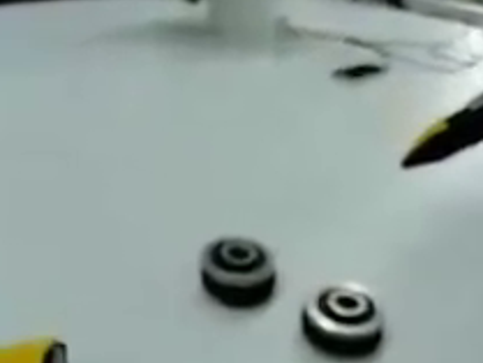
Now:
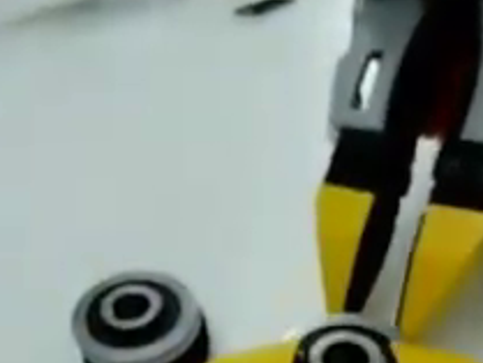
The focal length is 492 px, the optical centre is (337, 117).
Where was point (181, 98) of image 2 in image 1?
[282, 135]
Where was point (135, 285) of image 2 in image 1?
[242, 243]
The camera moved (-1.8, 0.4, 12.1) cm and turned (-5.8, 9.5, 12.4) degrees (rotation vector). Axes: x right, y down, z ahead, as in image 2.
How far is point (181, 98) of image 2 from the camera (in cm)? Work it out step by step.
Match in image 1: (282, 135)
Lens distortion: too large to triangulate
Estimated depth: about 35.1 cm
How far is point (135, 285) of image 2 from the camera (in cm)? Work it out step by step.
Match in image 1: (242, 243)
Lens distortion: too large to triangulate
Estimated depth: about 14.3 cm
